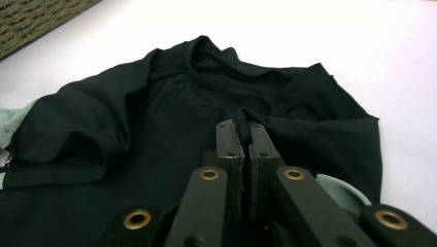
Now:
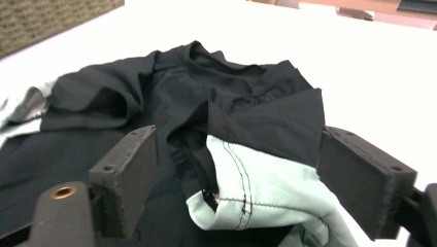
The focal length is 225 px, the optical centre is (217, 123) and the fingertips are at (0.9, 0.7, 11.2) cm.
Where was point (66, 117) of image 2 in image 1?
[33, 171]
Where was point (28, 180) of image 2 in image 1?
out of view
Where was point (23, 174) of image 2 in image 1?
out of view
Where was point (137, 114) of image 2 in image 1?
[123, 155]
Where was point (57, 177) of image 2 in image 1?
[33, 242]
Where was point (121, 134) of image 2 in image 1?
[100, 188]
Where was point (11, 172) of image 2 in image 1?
out of view
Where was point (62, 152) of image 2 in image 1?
[30, 216]
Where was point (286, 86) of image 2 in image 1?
[316, 104]
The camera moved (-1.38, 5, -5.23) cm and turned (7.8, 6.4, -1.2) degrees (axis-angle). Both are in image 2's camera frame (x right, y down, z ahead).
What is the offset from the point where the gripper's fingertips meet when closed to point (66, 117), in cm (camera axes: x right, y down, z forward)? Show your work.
Match in image 1: (33, 171)
Lens distortion: small
Without the rotation = (33, 171) rotated by (-7.8, -6.4, 1.2) degrees = (-24, 207)
Parallax in x = -24 − 66 = -90 px
Pixels from centre = -24 − 217 = -241 px
Depth = (focal length × move right − pixels from centre × move ahead) / parallax = (225 × (-1.38) − (-241) × (-5.23)) / (-90) = (-310.5 − 1260.43) / (-90) = -1570.93 / (-90) = 17.5 cm
Right of the camera ≈ -12.0 cm
Down from the camera ≈ -0.4 cm
From the fingertips = (right, down, depth) − fingertips = (-12.0, -0.4, 17.5) − (0.9, 0.7, 11.2) = (-12.9, -1.1, 6.3) cm
Would the fingertips close on that exact spot? no
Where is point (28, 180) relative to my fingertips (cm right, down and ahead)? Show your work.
Match in image 1: out of view, so can't triangulate
Estimated depth ≈ 15.9 cm
Right of the camera ≈ -13.6 cm
Down from the camera ≈ 4.1 cm
From the fingertips = (right, down, depth) − fingertips = (-13.6, 4.1, 15.9) − (0.9, 0.7, 11.2) = (-14.5, 3.4, 4.7) cm
Would the fingertips close on that exact spot? no
